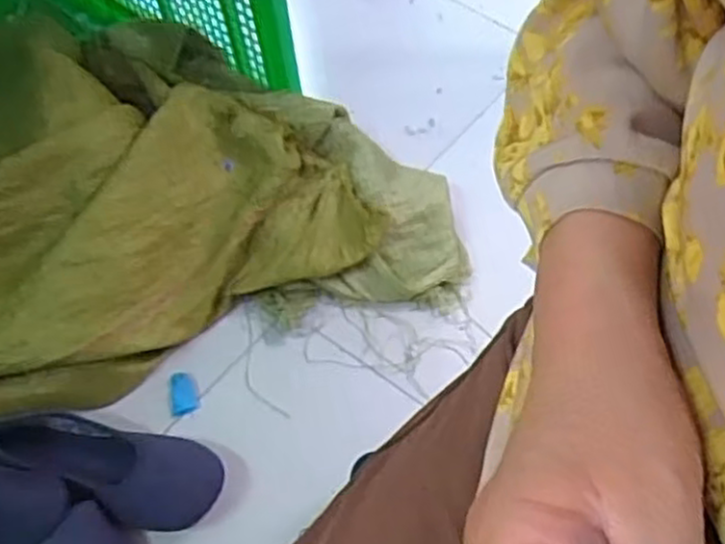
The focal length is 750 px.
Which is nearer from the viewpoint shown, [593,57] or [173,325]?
[593,57]

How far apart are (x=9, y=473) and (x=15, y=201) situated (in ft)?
0.949

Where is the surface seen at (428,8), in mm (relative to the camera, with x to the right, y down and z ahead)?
(115, -438, 1268)

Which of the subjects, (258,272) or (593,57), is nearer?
(593,57)

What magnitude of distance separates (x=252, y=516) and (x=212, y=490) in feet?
0.181

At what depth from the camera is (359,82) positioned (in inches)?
44.94

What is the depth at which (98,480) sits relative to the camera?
79.9 centimetres

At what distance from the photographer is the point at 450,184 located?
39.91 inches

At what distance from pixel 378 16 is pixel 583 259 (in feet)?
3.490

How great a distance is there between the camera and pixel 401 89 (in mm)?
1156

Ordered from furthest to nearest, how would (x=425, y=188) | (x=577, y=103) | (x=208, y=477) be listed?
1. (x=425, y=188)
2. (x=208, y=477)
3. (x=577, y=103)

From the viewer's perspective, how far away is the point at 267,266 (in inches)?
37.09

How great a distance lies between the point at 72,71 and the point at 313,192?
0.309 metres

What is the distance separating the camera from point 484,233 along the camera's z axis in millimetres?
982

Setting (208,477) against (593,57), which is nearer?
(593,57)

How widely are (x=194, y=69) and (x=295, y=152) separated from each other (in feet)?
0.650

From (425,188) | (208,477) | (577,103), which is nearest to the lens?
(577,103)

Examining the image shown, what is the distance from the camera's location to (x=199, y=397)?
0.898 metres

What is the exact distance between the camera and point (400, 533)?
317 millimetres

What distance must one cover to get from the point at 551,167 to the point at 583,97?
3.4 centimetres

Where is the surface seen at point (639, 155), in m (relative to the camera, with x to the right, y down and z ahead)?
(0.104, -0.044, 0.272)

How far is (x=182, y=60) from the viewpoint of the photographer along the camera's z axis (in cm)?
105.6

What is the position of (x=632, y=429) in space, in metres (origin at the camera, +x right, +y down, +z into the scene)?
(0.076, 0.044, 0.200)
